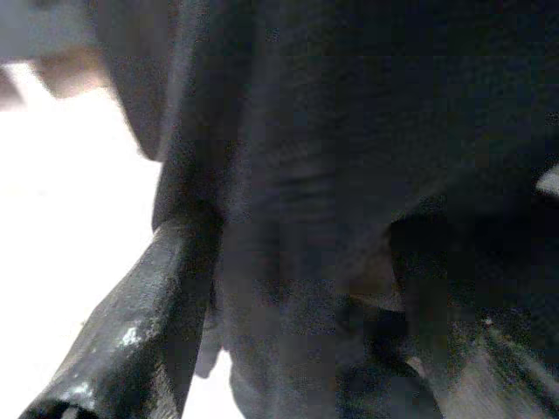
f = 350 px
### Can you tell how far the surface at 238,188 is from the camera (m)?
I'd estimate 0.086 m.

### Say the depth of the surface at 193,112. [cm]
I'd say 8.0 cm.

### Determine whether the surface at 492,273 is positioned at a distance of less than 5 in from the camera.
yes

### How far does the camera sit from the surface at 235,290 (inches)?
Maybe 4.4 in.

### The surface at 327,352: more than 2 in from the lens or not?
yes

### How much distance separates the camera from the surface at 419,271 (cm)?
Estimated at 7.5 cm.

